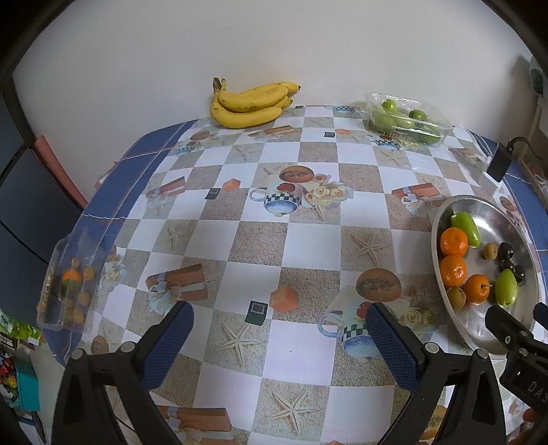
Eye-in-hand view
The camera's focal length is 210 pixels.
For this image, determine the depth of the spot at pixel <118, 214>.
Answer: 14 inches
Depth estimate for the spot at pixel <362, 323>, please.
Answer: 7 inches
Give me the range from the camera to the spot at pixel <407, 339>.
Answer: 3 inches
